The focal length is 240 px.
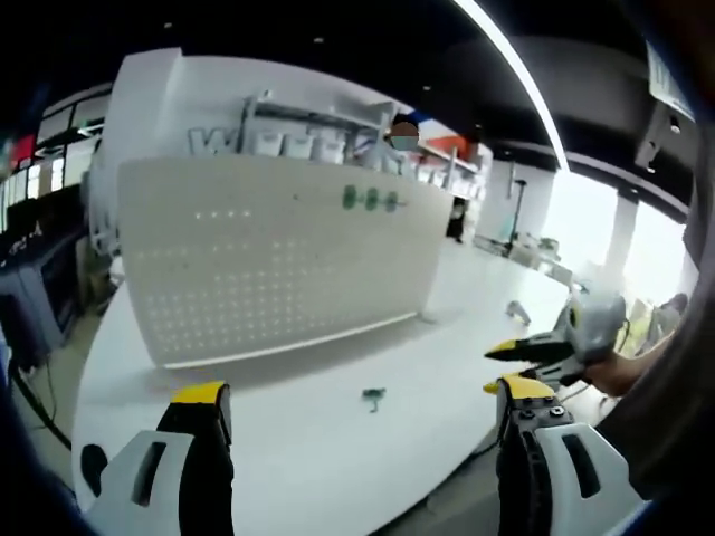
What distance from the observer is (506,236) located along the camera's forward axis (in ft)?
7.163

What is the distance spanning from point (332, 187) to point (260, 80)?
2.763 meters

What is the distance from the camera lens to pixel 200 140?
72.44 inches

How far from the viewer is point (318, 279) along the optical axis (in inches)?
17.69

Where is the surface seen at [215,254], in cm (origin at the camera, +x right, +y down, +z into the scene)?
(-22.5, -2.9, 31.7)

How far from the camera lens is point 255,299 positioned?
15.25 inches

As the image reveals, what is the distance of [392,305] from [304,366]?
281 millimetres

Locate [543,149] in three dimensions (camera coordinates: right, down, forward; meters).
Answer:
(3.694, -2.505, 3.233)

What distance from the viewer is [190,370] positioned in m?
0.339

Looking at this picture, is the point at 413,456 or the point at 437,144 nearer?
the point at 413,456

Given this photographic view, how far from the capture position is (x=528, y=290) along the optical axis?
1.074m

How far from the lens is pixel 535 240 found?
9.984ft

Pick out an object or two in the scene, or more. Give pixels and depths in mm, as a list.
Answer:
- white table [279,447]: 261 mm
- small grey-green hook assembly [374,396]: 389 mm
- upright white perforated mounting plate [267,257]: 372 mm

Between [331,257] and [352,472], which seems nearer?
[352,472]

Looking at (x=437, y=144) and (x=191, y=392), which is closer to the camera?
(x=191, y=392)

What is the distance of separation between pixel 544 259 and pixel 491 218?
2.433m

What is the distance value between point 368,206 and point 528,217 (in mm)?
5422

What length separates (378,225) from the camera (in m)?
0.478
